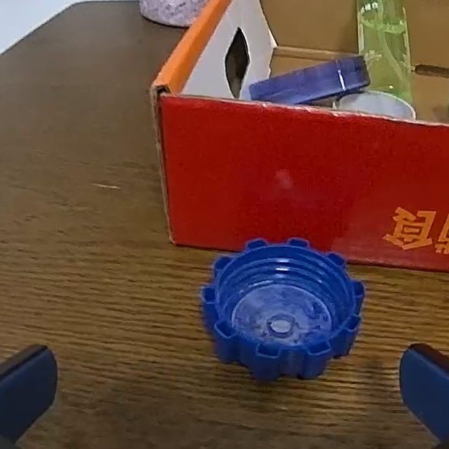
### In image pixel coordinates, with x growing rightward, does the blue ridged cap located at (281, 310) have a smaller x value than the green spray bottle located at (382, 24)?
Yes

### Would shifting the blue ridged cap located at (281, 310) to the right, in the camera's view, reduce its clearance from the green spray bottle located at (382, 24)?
Yes

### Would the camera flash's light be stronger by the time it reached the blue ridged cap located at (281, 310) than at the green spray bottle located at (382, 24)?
Yes

